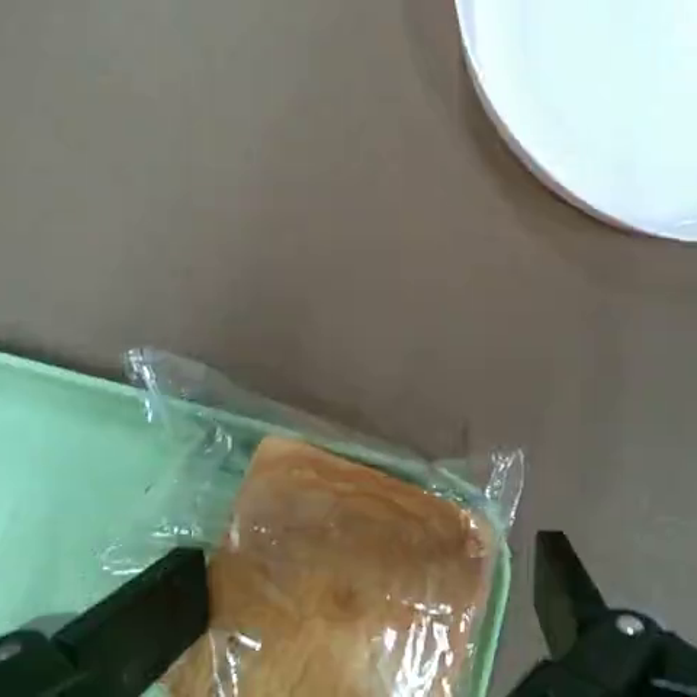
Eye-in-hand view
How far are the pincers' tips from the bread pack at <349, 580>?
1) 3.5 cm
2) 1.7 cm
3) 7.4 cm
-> 2) 1.7 cm
